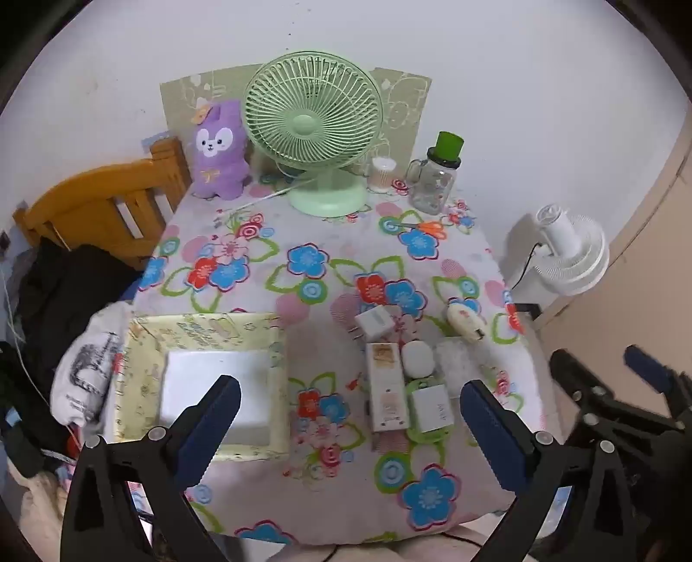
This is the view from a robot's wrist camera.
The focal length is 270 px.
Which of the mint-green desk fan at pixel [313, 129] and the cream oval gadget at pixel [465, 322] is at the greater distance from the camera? the cream oval gadget
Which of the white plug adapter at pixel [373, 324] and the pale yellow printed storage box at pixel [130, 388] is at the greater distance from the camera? the white plug adapter
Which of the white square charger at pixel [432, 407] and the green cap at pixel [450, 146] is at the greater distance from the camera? the green cap
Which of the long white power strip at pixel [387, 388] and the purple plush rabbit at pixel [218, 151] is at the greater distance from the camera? the purple plush rabbit
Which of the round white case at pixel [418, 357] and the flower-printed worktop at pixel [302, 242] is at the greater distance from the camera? the flower-printed worktop
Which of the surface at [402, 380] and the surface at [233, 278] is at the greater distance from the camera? the surface at [233, 278]
